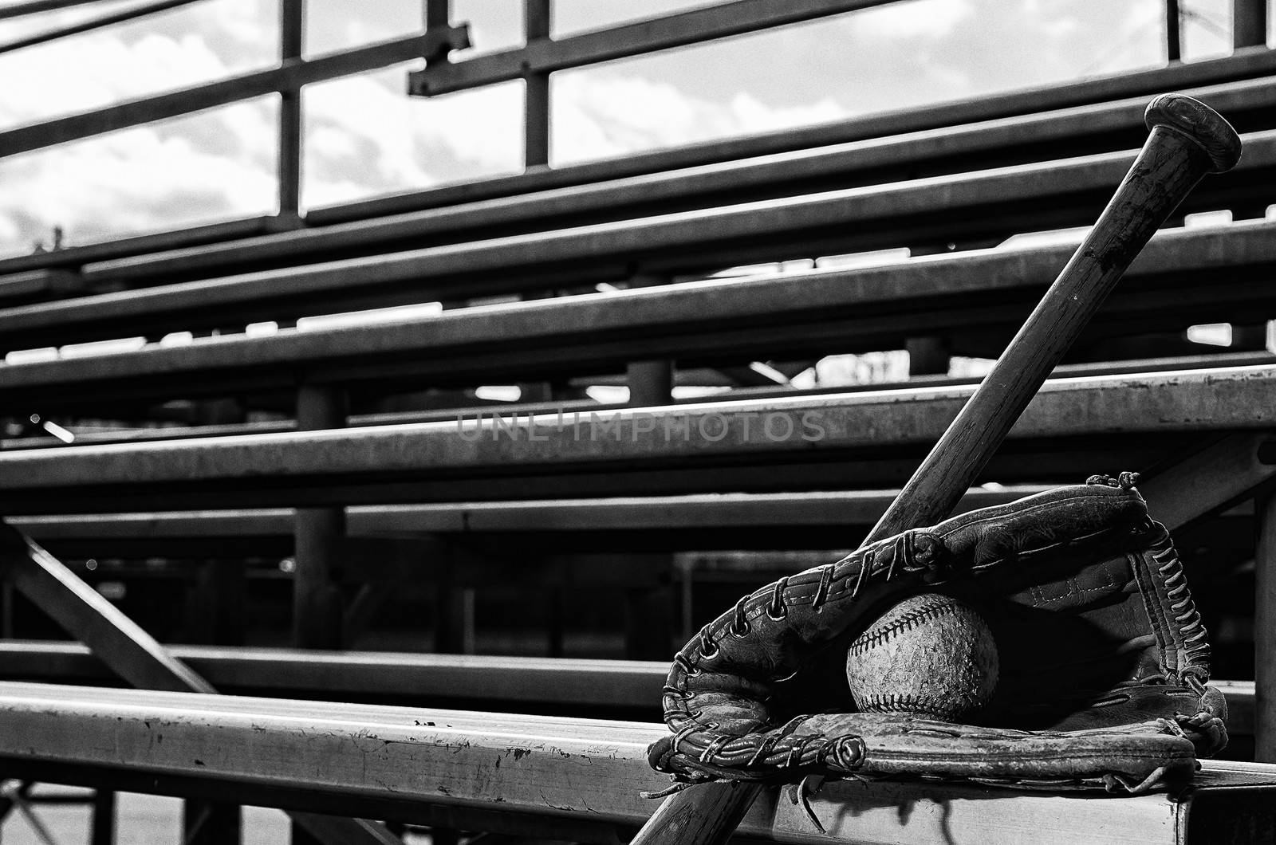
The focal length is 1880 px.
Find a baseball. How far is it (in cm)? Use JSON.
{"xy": [924, 660], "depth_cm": 90.3}
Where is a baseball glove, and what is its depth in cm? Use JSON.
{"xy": [1046, 636], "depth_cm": 95.0}
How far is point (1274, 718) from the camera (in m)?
1.02
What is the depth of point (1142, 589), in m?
0.90
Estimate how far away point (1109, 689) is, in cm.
93.2
